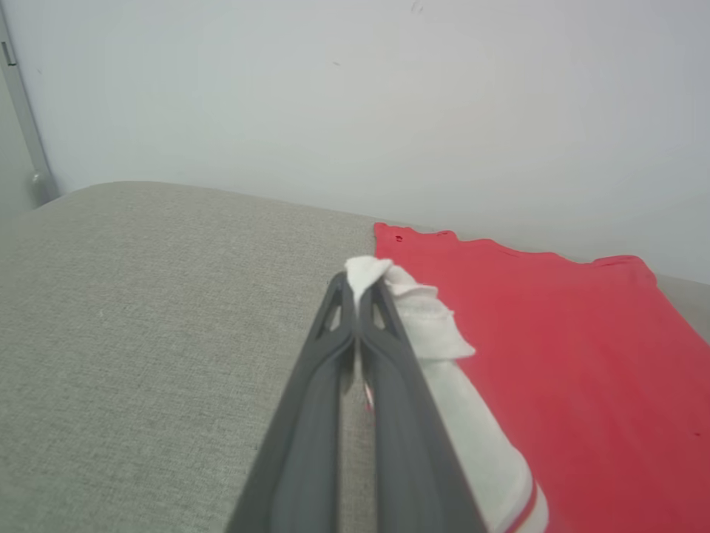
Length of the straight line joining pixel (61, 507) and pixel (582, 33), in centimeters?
approx. 71 centimeters
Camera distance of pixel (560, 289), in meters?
approx. 0.38 meters
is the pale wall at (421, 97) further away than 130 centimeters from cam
no
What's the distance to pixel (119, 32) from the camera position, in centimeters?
approx. 56 centimeters
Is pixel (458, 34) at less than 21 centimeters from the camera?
no
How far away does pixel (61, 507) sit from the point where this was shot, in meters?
approx. 0.18 meters
